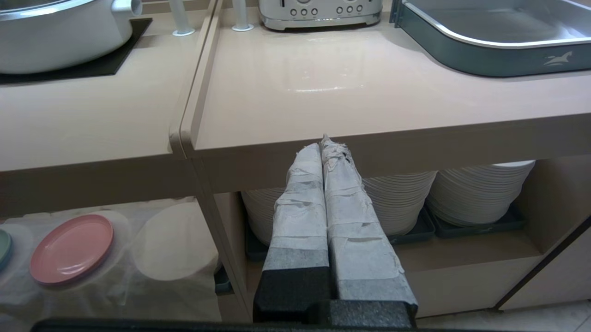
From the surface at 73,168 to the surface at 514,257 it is 1026 millimeters.
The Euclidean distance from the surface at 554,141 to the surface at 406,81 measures 265 millimeters.
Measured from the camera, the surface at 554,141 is 498 millimeters away.
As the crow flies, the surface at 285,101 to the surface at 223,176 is 163 millimeters.
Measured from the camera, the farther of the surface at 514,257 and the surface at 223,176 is the surface at 514,257.
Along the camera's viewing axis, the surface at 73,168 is 411 millimeters out.
